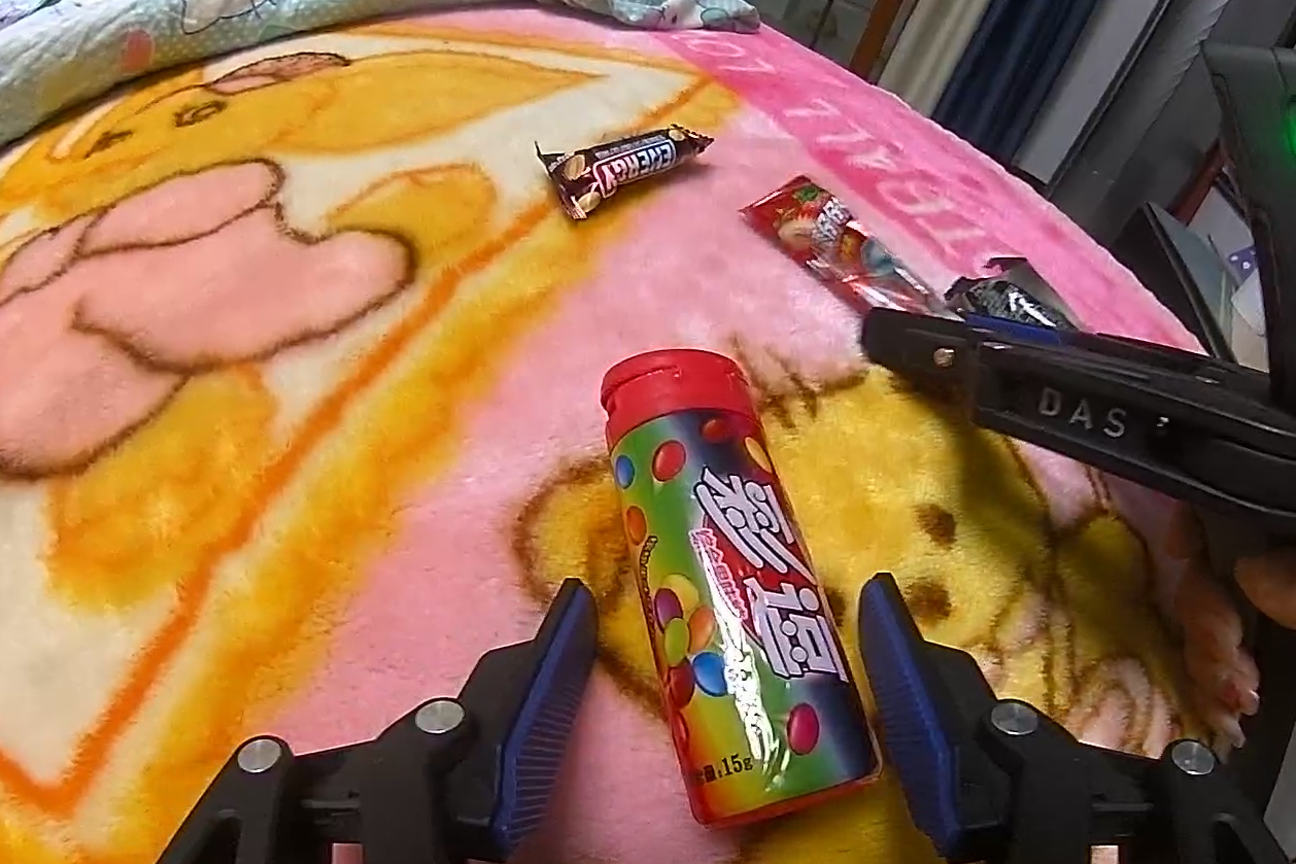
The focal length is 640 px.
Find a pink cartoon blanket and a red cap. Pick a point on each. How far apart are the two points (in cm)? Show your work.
Pink cartoon blanket: pixel (206, 432), depth ≈ 11.3 cm
Red cap: pixel (678, 388), depth ≈ 12.4 cm
Difference across the image ≈ 11.3 cm
Depth difference = 12.4 - 11.3 = 1.1 cm
Straight-line distance = √(difference across the image² + depth difference²) = √(11.3² + 1.1²) = 11.4 cm
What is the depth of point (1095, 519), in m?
0.183
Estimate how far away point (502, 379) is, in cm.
14.8
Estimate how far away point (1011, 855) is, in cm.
5.1
